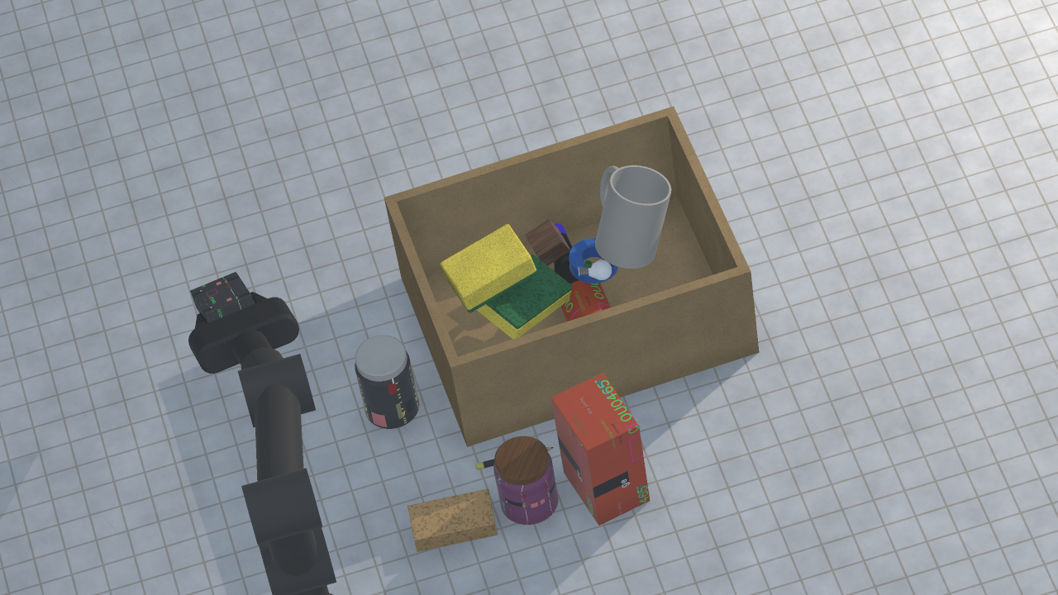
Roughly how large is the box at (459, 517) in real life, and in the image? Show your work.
Physical size: about 10.3 cm
Edges: (412, 528), (492, 511)
Apparent size = sqrt((492 - 412)^2 + (528 - 511)^2) = 82 px
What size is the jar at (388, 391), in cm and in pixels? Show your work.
Physical size: about 12.6 cm
Edges: (376, 336), (396, 427)
Apparent size = sqrt((396 - 376)^2 + (427 - 336)^2) = 93 px
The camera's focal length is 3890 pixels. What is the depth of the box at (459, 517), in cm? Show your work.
Depth = focal length * physical size / apparent size = 3890 * 10.3 / 82 = 488.6 cm
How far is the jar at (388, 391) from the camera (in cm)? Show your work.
Depth = focal length * physical size / apparent size = 3890 * 12.6 / 93 = 527.0 cm
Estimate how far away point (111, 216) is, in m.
5.319
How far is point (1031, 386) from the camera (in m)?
4.975
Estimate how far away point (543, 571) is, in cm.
488.0
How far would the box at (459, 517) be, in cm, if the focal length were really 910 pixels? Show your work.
Depth = focal length * physical size / apparent size = 910 * 10.3 / 82 = 114.3 cm
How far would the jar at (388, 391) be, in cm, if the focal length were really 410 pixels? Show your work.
Depth = focal length * physical size / apparent size = 410 * 12.6 / 93 = 55.5 cm
